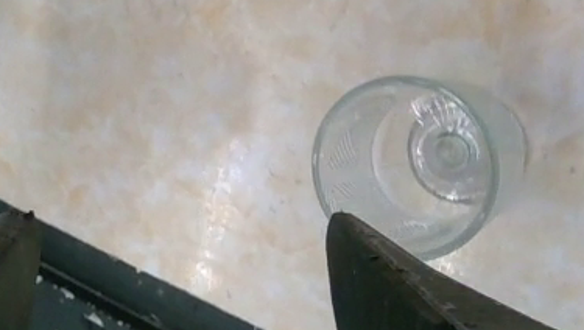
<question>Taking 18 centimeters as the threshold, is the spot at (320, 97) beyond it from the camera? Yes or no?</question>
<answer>Yes.</answer>
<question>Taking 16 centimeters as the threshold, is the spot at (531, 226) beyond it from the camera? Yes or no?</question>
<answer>Yes.</answer>
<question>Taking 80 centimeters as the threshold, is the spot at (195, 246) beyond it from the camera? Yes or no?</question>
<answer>No.</answer>
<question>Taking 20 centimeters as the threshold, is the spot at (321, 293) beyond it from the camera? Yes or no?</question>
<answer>Yes.</answer>
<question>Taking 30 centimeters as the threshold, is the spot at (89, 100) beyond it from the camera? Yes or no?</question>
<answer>Yes.</answer>
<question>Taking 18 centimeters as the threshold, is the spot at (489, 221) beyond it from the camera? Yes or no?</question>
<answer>Yes.</answer>
